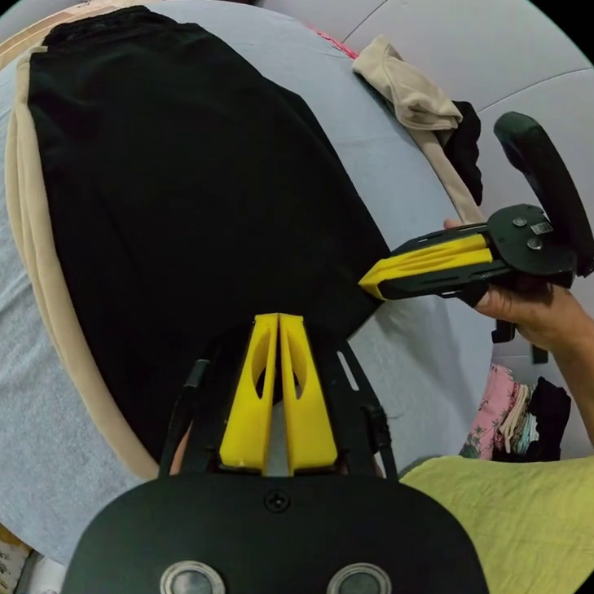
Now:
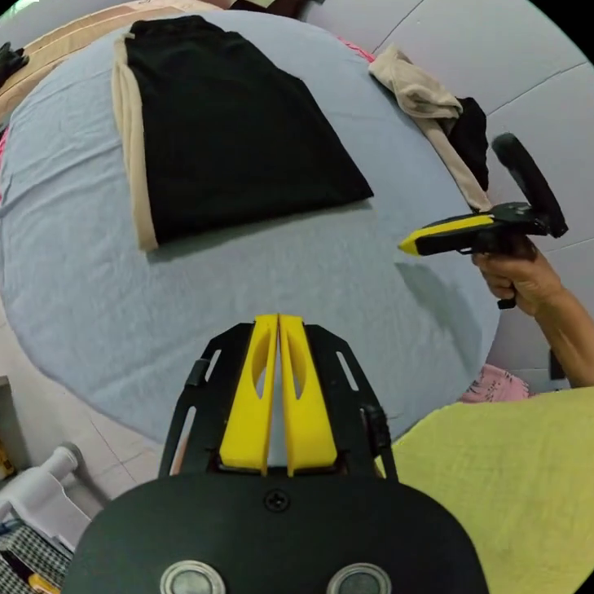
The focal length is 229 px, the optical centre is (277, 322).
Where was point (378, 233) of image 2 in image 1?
[407, 326]
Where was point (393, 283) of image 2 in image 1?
[420, 378]
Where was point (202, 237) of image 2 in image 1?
hidden
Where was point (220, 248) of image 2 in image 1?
hidden
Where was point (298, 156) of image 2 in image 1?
[322, 251]
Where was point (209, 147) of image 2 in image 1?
[191, 270]
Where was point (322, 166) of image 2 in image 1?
[352, 260]
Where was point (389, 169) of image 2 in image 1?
[406, 220]
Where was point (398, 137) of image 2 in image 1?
[403, 163]
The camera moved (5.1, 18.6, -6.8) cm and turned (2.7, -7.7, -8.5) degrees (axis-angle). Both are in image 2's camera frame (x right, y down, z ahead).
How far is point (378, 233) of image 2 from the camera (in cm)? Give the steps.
Match in image 1: (407, 326)
Lens distortion: too large to triangulate
Depth ≈ 32.4 cm
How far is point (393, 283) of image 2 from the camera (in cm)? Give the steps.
Match in image 1: (420, 378)
Lens distortion: too large to triangulate
Depth ≈ 32.2 cm
